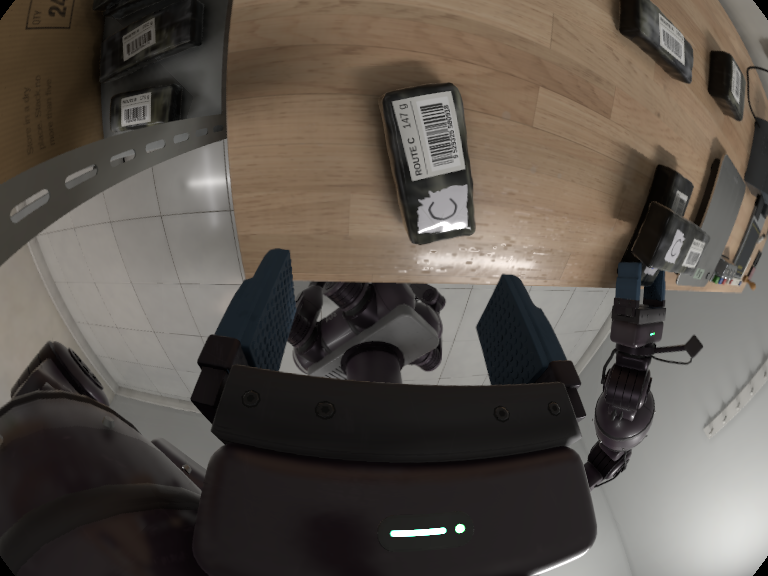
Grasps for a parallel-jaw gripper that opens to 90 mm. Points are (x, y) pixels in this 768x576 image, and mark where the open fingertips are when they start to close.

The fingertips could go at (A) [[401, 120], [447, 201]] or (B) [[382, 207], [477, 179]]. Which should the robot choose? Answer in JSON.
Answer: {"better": "B", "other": "too_narrow"}

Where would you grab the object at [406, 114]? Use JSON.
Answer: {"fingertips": [[377, 172], [471, 154]]}

